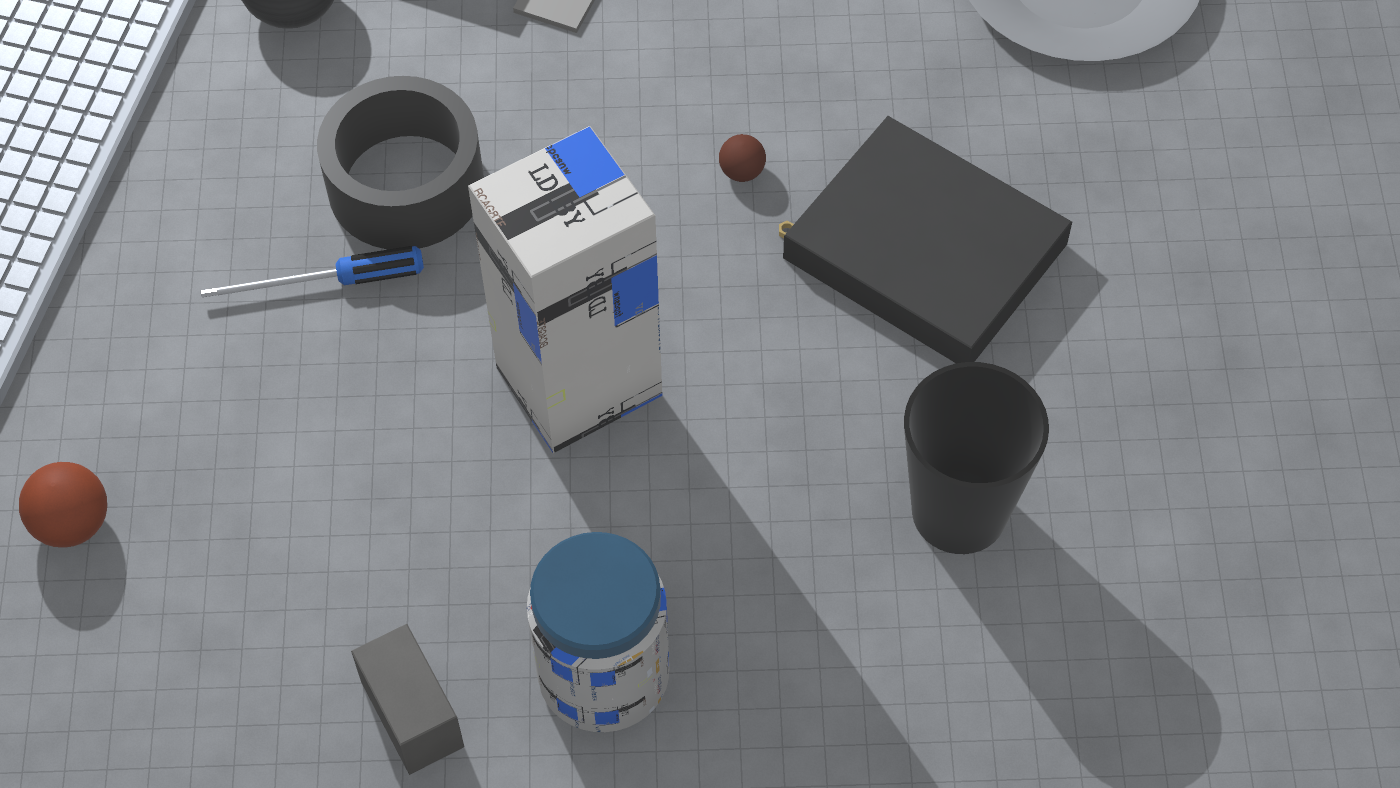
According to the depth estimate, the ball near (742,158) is 1.5 m from the camera.
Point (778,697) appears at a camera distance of 1.3 m.
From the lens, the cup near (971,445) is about 1.4 m away.
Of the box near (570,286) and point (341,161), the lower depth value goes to the box near (570,286).
